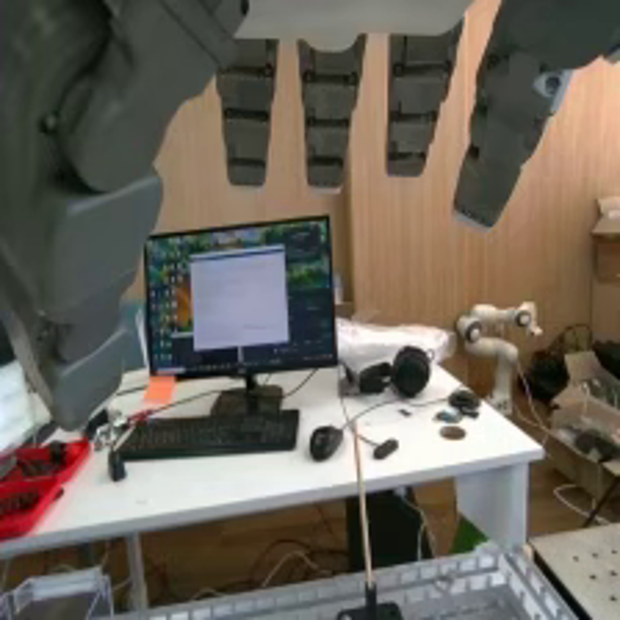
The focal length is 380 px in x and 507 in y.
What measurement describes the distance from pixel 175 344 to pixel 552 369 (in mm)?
2855

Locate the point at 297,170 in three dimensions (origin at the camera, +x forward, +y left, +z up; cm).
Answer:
(271.9, 11.8, 74.7)

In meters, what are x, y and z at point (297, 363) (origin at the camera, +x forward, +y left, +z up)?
(1.070, 0.046, -0.118)

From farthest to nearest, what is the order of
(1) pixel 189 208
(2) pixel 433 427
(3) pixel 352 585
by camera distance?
(1) pixel 189 208 > (2) pixel 433 427 > (3) pixel 352 585

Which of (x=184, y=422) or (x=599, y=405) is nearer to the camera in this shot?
(x=184, y=422)

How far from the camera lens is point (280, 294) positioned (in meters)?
1.073

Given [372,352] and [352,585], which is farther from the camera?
[372,352]

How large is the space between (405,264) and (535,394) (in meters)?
1.323

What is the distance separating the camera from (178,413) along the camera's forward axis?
1099 mm

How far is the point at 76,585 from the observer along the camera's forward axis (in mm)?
404

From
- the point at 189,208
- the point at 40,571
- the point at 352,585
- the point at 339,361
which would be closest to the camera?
the point at 352,585

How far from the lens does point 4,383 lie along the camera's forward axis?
44.71 inches

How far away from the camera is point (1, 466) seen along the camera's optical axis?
0.866 metres

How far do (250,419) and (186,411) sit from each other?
9.37 inches

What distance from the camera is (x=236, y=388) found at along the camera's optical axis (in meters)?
1.191

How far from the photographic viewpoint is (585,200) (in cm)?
285.9

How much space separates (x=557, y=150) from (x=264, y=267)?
2.735m

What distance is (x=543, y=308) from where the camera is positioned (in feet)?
9.589

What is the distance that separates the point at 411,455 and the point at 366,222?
1.915 metres

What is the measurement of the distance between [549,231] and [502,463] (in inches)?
102.30

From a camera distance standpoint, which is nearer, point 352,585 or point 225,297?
point 352,585

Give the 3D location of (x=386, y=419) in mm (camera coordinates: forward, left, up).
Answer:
(966, -183, -213)

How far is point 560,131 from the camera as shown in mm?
2796
